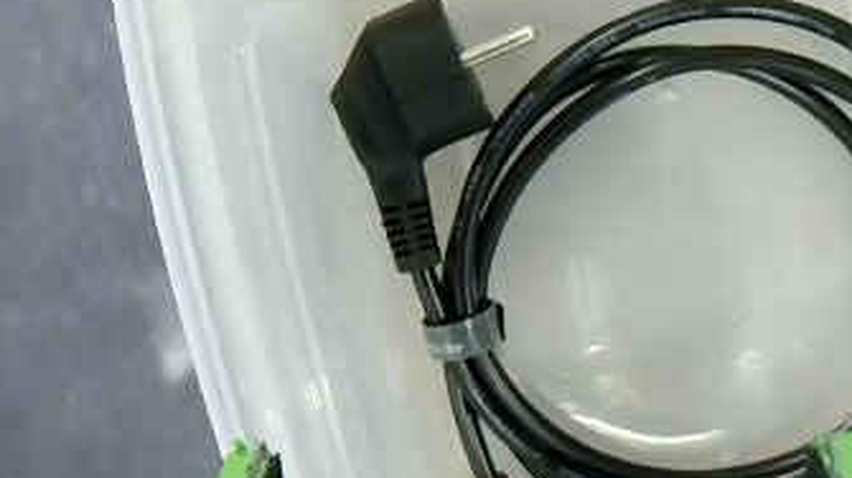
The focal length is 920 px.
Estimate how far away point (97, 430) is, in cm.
121.2
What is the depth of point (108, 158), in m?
1.136
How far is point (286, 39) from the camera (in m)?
0.222
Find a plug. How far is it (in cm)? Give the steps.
Location: (405, 97)
Edges: (330, 92), (452, 144)
Apparent size = √((452 − 330)² + (144 − 92)²) = 133 px
True size ≈ 3.3 cm
Depth = focal length × true size / apparent size = 920 × 3.3 / 133 = 22.8 cm
